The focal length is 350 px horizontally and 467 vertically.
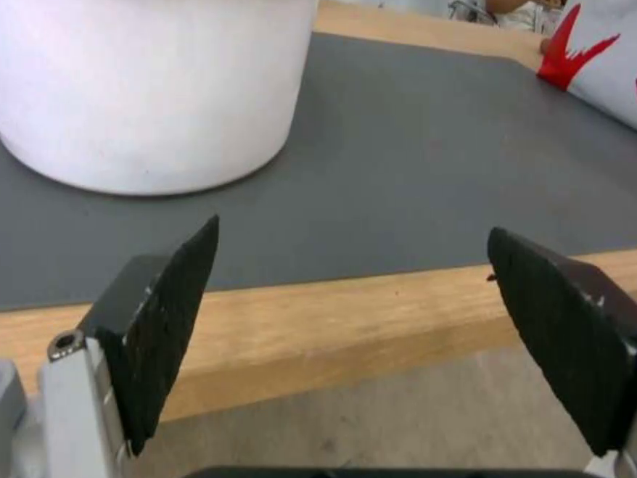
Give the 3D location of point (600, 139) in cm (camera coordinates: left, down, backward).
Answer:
(-33.5, -8.9, -40.8)

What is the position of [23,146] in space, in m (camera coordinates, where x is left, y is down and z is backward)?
(0.157, -0.037, -0.187)

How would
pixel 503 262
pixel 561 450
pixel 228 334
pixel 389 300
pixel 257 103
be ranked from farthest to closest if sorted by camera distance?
pixel 561 450
pixel 257 103
pixel 389 300
pixel 228 334
pixel 503 262

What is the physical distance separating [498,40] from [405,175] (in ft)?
2.068

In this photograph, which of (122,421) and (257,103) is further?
(257,103)

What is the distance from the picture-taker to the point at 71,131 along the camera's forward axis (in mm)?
174

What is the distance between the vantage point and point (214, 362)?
0.141 metres

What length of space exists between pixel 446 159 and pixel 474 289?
12.7 cm

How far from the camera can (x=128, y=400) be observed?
79 millimetres

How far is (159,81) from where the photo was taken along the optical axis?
0.166 meters

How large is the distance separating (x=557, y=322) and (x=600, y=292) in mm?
12

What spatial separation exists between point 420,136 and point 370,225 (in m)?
0.136

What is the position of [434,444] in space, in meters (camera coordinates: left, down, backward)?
(-0.314, 0.419, -0.944)

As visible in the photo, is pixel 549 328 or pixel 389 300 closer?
pixel 549 328

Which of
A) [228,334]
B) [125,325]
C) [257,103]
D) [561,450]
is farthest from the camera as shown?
[561,450]

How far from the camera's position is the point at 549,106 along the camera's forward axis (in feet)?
1.529

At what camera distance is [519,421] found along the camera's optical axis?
1.027m

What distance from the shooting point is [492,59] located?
592 mm

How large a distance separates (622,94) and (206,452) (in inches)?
37.36

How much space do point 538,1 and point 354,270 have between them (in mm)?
1930

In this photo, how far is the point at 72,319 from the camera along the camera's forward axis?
144 millimetres

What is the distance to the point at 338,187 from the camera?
0.784ft
